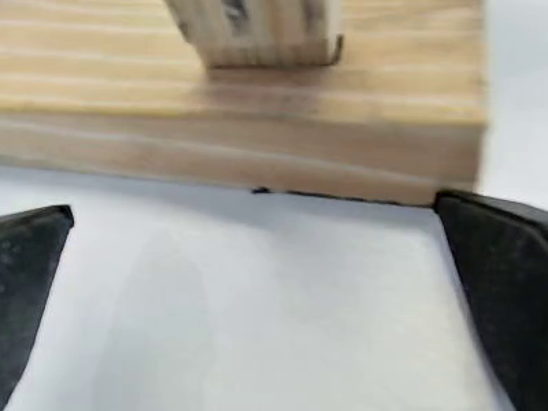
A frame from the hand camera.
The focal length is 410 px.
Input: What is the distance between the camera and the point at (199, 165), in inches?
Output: 4.9 in or so.
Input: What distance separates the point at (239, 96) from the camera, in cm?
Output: The camera is 11.0 cm from the point at (239, 96).
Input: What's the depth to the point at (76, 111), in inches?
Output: 4.9 in.
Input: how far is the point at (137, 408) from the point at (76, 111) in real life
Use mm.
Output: The distance is about 87 mm.
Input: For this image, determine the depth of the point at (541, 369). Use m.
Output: Roughly 0.067 m from the viewpoint.
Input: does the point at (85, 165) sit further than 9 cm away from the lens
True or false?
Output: true
